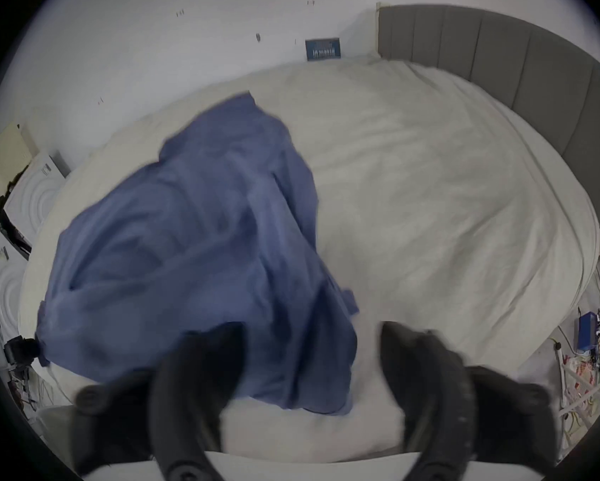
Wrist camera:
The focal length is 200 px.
What depth does the camera see the spot at pixel (382, 223) at? I need it in meters. Round it.
0.17 meters
distance from the spot at pixel (291, 134) to the spot at pixel (382, 223)? I need it in meters. Round it.
0.19 meters
Of the two, the spot at pixel (291, 134) and the spot at pixel (376, 228), which is closest to the camera?
the spot at pixel (376, 228)
Please compare the spot at pixel (467, 285) and the spot at pixel (320, 142) and say which is nearer to the camera.
the spot at pixel (467, 285)
What depth would a depth sensor at the camera report for the spot at pixel (414, 271)? I need it in meters. Round it.
0.15 meters
distance camera the spot at pixel (487, 263)
I need it in meters. Round it.
0.13 meters
What is the distance between the spot at pixel (320, 142) and the spot at pixel (414, 271), measured point to point? I need it in meters. Round it.
0.20 meters
